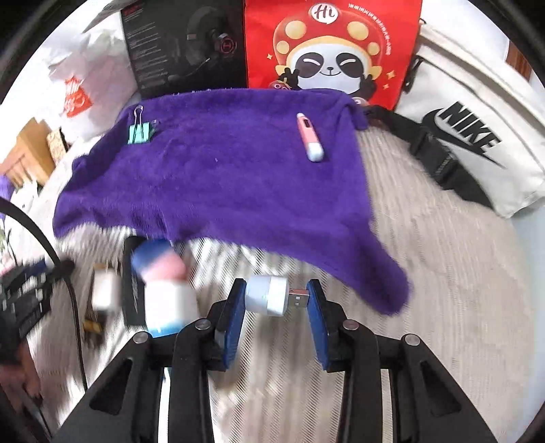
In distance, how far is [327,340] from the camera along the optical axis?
2.78 inches

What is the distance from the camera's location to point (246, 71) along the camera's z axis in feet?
0.783

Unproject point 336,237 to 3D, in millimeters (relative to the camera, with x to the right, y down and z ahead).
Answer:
(36, 3, 123)

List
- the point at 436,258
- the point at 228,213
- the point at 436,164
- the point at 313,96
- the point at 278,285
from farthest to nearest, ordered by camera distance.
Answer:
1. the point at 313,96
2. the point at 436,164
3. the point at 436,258
4. the point at 228,213
5. the point at 278,285

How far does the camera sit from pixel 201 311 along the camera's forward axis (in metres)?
0.133

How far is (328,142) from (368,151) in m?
0.053

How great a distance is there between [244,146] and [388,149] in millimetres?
183

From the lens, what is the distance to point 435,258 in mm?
152

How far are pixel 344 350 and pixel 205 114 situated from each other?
0.305 metres

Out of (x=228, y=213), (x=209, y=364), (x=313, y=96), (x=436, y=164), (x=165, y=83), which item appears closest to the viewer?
(x=209, y=364)

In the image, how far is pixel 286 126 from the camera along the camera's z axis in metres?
0.233

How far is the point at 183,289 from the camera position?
11.5 centimetres

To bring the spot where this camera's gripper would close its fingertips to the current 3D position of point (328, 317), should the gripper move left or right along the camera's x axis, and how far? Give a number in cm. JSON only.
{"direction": "right", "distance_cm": 2.1}

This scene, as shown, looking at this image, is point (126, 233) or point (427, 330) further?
point (126, 233)

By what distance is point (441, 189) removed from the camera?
0.199 meters

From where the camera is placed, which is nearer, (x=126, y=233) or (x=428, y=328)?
(x=428, y=328)

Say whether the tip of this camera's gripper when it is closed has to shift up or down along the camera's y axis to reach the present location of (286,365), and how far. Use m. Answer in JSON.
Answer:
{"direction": "down", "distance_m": 0.050}

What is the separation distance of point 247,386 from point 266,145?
221 millimetres

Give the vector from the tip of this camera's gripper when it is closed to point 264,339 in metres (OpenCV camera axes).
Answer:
(-0.009, 0.034, -0.005)

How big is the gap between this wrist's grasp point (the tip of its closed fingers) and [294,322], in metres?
0.027

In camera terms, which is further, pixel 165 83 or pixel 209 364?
pixel 165 83

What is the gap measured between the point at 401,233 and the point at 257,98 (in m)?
0.235

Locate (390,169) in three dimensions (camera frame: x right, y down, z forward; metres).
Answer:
(0.132, -0.072, 0.209)

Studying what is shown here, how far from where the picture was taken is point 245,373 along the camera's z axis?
11.2cm

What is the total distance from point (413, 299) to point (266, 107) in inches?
10.64

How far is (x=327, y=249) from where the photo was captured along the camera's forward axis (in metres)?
0.131

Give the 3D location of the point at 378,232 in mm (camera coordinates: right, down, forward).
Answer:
(88, 1, 166)
